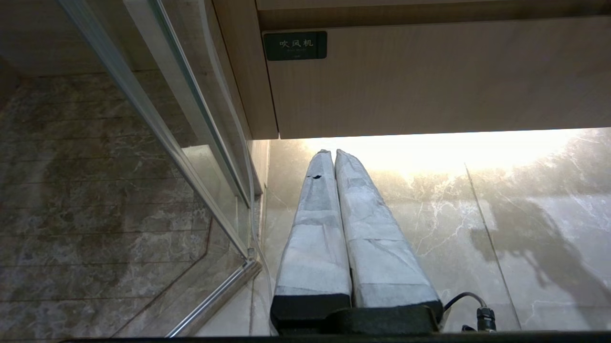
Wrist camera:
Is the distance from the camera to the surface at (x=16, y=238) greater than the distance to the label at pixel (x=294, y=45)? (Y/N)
Y
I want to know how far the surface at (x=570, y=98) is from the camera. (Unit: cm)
58.3 cm
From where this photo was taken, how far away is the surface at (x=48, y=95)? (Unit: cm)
91.4 cm
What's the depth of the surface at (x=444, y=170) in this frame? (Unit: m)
0.753 m
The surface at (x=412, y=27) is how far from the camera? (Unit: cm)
44.0 cm
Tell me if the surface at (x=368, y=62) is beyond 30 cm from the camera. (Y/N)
Y
